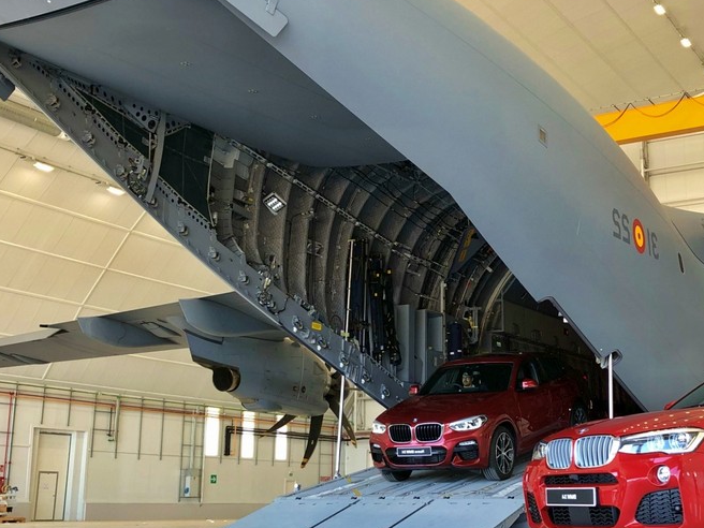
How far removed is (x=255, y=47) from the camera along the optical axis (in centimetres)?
777

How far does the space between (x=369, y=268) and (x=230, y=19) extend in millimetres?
4474

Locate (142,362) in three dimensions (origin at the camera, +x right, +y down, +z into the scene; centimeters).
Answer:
(-711, 338, 3263)

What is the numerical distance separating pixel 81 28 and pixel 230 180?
2583 mm

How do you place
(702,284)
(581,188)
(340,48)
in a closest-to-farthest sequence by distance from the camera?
1. (340,48)
2. (581,188)
3. (702,284)

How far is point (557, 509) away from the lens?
219 inches

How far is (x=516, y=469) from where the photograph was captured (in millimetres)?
10302

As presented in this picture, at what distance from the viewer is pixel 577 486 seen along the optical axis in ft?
17.7

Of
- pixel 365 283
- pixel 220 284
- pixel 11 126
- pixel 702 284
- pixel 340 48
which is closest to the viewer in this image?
pixel 340 48

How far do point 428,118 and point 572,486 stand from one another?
9.20 ft

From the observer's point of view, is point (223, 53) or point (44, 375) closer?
point (223, 53)

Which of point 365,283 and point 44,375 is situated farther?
point 44,375

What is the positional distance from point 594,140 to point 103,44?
4220 millimetres

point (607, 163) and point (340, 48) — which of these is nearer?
point (340, 48)

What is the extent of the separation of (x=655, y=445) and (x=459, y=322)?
23.9 feet

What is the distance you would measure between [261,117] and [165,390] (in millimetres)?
26521

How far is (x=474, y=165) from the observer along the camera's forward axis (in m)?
6.86

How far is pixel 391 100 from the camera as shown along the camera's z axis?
6.57 meters

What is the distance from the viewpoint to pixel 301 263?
1035 cm

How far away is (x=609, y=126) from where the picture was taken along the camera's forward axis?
24.6 meters

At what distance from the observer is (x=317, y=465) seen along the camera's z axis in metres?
39.9

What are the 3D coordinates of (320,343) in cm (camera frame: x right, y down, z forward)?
(-34, 88, 1022)

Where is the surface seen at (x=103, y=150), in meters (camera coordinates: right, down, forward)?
(-2.20, -1.01, 8.64)
